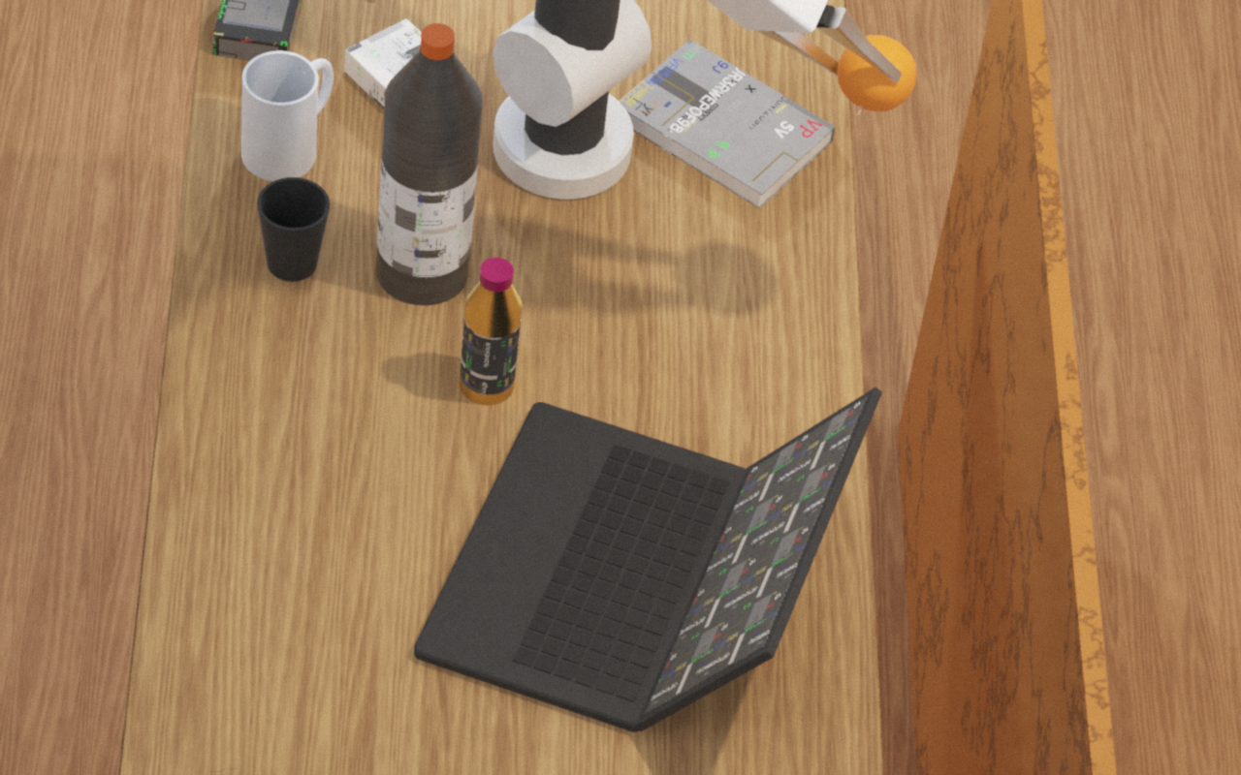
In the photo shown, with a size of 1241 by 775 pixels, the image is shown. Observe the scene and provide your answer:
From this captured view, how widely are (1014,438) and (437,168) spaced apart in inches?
24.97

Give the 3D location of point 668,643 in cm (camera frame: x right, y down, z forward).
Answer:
(4.2, 22.3, 332.5)

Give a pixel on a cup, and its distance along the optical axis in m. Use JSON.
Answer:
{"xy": [293, 226], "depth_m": 3.586}

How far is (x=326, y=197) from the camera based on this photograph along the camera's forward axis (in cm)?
353.7

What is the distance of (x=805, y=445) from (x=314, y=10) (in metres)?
0.772

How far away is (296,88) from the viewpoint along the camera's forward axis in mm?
3653

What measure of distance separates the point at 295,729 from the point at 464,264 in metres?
0.530

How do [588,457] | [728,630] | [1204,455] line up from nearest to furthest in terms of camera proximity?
[728,630] → [588,457] → [1204,455]

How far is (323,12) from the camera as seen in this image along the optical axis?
3.811m

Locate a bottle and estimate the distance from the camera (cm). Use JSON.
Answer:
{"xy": [429, 173], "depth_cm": 343.4}

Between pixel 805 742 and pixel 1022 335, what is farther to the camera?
pixel 1022 335

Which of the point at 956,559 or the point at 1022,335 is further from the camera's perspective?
the point at 956,559

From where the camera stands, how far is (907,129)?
189.31 inches

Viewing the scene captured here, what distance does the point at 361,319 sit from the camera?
3553 mm

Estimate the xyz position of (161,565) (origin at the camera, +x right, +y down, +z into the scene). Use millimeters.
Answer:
(-403, 156, 3349)

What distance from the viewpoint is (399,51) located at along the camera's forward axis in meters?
3.740

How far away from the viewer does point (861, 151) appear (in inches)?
188.04

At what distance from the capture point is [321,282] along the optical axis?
3.578 metres

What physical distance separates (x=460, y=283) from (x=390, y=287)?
65 mm
